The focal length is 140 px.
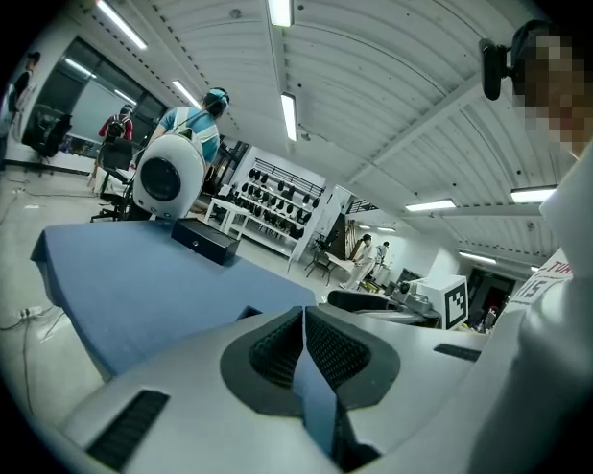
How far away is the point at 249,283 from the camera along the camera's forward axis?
49.1cm

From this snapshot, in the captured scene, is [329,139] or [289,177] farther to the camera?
[289,177]

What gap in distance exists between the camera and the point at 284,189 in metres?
3.571

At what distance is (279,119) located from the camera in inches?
103.22

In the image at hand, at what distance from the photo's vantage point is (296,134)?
2.476m

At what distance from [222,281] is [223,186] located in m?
3.628

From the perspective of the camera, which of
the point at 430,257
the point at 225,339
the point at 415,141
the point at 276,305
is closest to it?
the point at 225,339

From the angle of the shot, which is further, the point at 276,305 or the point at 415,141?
the point at 415,141

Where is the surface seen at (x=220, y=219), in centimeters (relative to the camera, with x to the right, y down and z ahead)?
(-199.6, -46.5, 354.4)

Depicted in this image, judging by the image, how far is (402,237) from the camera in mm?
4282

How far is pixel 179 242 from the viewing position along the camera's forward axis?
1.574 feet

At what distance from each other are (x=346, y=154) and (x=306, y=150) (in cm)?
115.7

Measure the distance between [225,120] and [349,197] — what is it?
4587 millimetres

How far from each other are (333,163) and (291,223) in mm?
1928

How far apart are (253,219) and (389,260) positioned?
15.030ft

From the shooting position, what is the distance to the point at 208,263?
1.543 ft

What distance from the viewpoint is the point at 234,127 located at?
3.673m

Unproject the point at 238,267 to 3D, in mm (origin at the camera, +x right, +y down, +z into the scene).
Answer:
(-234, 122, 556)

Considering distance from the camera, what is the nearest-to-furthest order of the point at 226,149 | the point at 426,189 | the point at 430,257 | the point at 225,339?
the point at 225,339
the point at 426,189
the point at 430,257
the point at 226,149

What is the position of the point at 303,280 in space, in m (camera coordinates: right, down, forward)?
(0.148, 0.913, 2.943)

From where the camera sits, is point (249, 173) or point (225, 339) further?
point (249, 173)

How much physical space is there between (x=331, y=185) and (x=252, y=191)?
2.122 metres

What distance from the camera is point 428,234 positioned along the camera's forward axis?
3.509 meters
